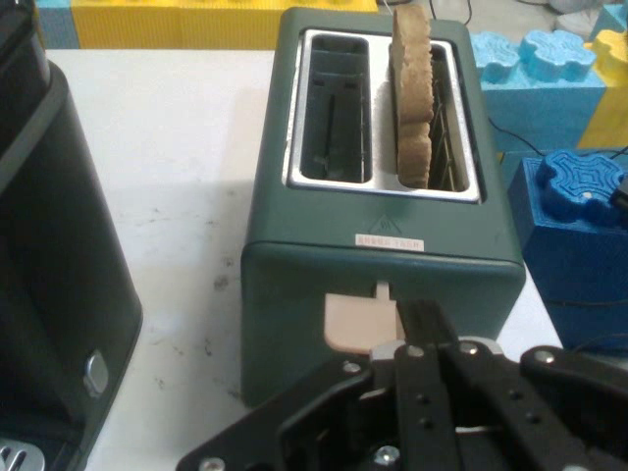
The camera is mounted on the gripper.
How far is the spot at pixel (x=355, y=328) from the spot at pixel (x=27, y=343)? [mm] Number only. 150
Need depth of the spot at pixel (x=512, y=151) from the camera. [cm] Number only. 122.2
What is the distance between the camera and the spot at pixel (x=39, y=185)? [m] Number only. 0.255
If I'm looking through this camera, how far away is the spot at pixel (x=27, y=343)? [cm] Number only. 27.3
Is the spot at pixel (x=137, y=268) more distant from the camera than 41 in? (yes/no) No
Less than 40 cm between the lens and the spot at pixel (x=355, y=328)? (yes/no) Yes
